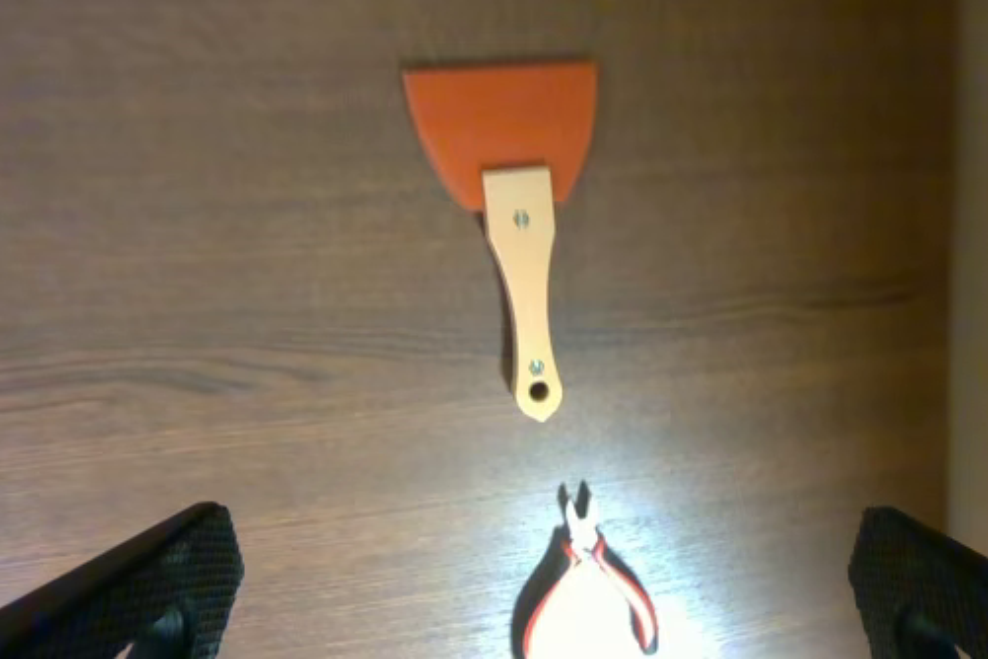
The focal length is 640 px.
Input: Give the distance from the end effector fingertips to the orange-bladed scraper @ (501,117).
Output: Around 0.27 metres.
